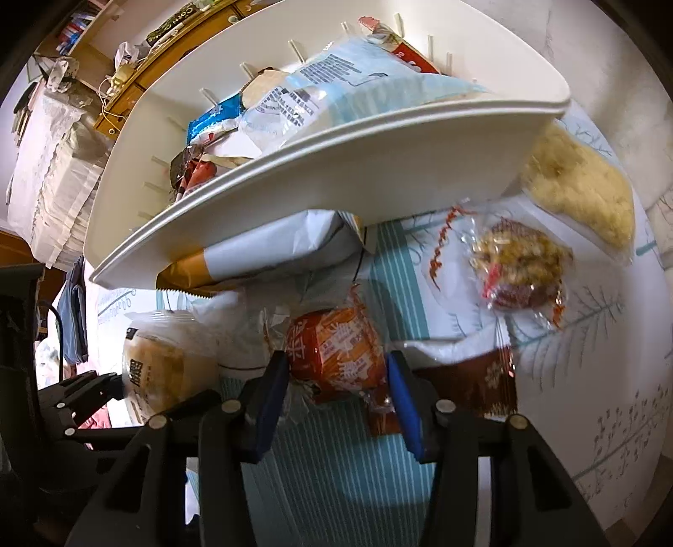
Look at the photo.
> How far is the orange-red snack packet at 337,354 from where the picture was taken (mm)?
From the look of it, the orange-red snack packet at 337,354 is 103 mm from the camera.
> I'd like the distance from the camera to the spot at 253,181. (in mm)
The spot at 253,181 sits 80 mm from the camera.
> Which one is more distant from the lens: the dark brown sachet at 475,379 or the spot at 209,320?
Between the dark brown sachet at 475,379 and the spot at 209,320, the greater distance from the camera belongs to the spot at 209,320.
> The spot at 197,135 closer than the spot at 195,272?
no
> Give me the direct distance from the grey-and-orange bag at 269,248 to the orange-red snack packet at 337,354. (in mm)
The direct distance between the grey-and-orange bag at 269,248 and the orange-red snack packet at 337,354 works out to 57 mm.
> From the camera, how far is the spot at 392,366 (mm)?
The spot at 392,366 is at a depth of 103 mm.
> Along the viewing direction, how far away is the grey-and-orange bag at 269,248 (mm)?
The grey-and-orange bag at 269,248 appears at a camera distance of 118 mm.
